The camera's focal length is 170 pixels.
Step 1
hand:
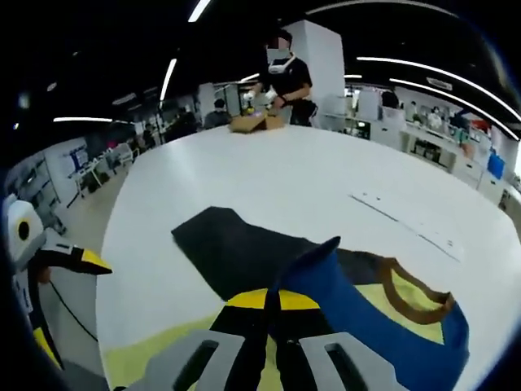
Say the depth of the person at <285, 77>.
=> Approx. 39.2 inches
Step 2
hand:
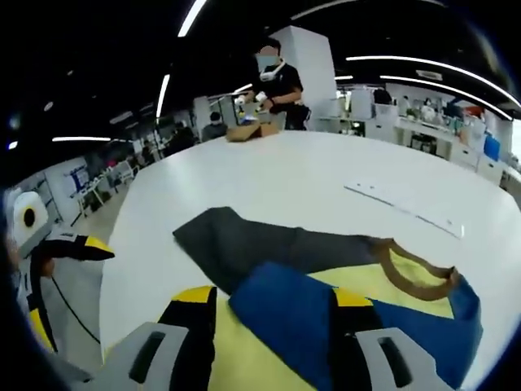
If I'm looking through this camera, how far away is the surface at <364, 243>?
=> Approx. 8.5 inches
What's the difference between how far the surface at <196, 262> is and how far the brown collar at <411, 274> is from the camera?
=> Approx. 3.6 inches
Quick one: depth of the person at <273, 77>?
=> Approx. 40.8 inches
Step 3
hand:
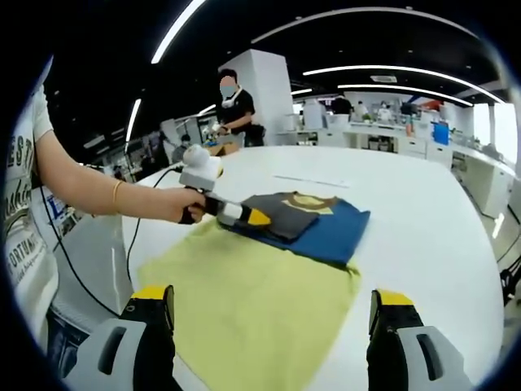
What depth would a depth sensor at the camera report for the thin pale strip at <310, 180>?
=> Approx. 22.1 inches
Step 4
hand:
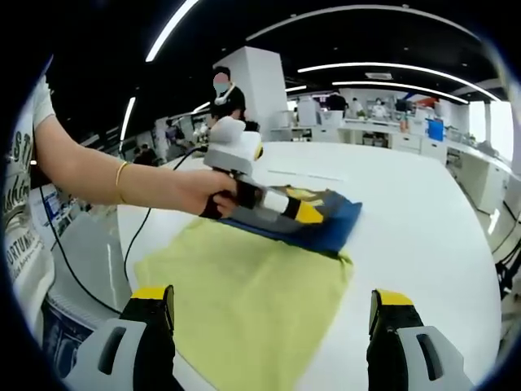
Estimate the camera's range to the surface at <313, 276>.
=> Approx. 8.7 inches
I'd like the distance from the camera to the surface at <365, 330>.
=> Approx. 5.3 inches
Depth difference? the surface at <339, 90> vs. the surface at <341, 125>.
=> Approx. 109.5 inches
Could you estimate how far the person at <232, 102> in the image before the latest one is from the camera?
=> Approx. 53.1 inches
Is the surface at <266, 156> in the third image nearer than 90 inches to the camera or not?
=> Yes
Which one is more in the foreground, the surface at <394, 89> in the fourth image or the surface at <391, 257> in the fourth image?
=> The surface at <391, 257> in the fourth image
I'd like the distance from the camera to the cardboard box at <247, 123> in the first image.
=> Approx. 40.6 inches
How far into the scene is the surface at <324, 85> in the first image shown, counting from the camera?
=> Approx. 83.0 inches
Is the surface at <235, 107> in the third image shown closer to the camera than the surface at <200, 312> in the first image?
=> No
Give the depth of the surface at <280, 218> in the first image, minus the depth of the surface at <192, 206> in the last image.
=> 4.0 inches
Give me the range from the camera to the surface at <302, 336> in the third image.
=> Approx. 6.1 inches
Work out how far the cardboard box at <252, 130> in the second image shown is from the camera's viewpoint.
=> Approx. 41.4 inches
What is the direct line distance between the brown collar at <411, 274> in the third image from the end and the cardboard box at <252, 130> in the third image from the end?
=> Approx. 44.1 inches
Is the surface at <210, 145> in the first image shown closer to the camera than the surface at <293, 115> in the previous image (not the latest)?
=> Yes
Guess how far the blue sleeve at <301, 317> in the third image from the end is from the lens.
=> Approx. 5.8 inches
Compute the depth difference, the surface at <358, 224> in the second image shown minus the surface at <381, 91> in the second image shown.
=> Approx. -93.6 inches
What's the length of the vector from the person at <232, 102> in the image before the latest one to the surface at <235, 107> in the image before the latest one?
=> Approx. 2.6 inches
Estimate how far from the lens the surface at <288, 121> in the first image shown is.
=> Approx. 49.4 inches
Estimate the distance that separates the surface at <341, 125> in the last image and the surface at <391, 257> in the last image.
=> Approx. 97.3 inches
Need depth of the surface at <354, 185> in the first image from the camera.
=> Approx. 15.3 inches
